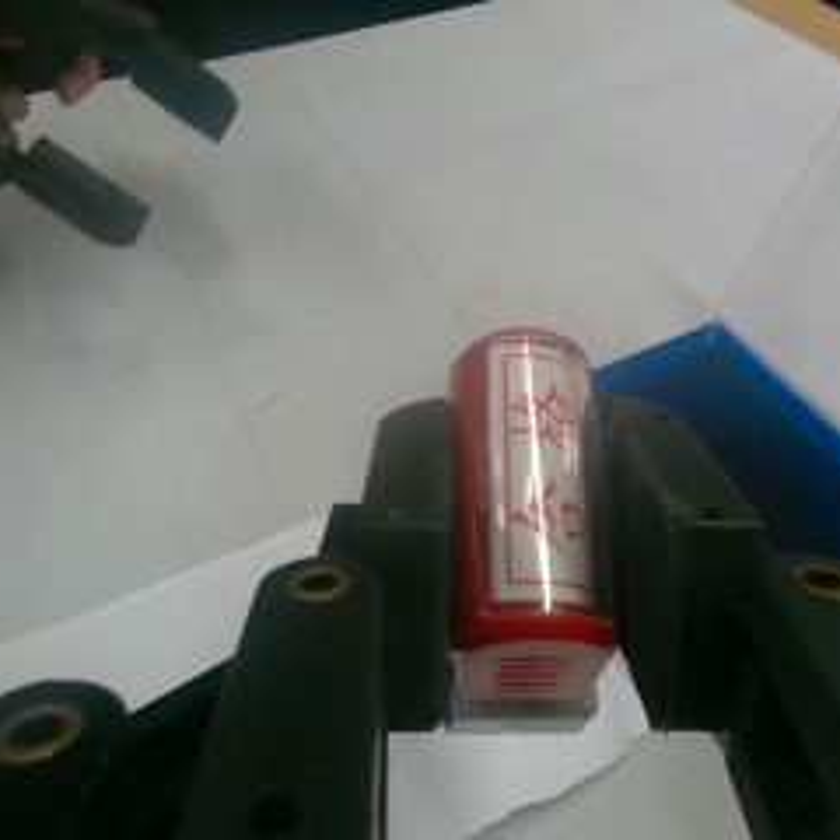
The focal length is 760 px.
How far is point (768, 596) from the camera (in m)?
0.070
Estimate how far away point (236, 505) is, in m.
0.247
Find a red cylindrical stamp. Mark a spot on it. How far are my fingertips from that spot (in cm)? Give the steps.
Where the fingertips would meet: at (516, 477), depth ≈ 11.2 cm
Red cylindrical stamp: at (533, 635), depth ≈ 8.1 cm
Forward = object depth - fingertip depth = 8.1 - 11.2 = -3.1 cm
Right of the fingertips ≈ -0.1 cm
Down from the fingertips ≈ 1.5 cm
Distance = sqrt(forward^2 + right^2 + down^2) = sqrt((-3.1)^2 + (-0.1)^2 + 1.5^2) = 3.4 cm
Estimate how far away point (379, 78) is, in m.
0.435
